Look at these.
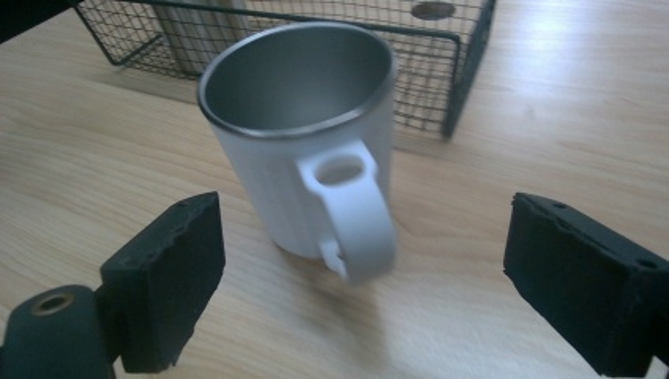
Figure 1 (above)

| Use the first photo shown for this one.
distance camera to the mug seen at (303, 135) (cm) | 12 |
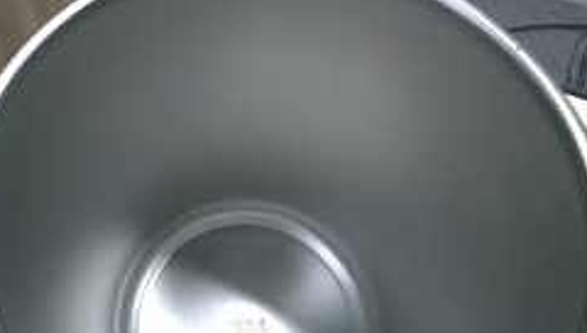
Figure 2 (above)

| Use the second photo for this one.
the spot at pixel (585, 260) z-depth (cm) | 7 |
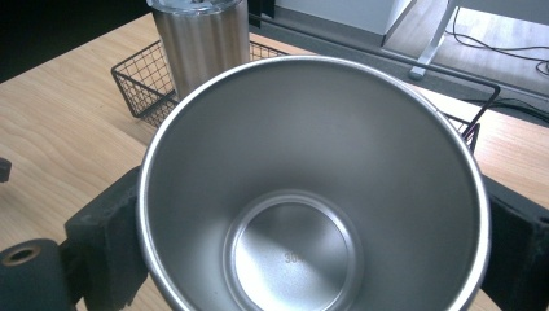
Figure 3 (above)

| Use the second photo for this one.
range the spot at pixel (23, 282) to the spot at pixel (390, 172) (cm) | 6 |
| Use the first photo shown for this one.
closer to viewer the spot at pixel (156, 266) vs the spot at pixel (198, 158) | spot at pixel (156, 266) |
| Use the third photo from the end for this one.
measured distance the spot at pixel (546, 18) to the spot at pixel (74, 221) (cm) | 46 |
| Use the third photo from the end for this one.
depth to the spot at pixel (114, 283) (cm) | 6 |
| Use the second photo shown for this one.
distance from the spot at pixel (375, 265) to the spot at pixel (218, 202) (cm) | 3 |
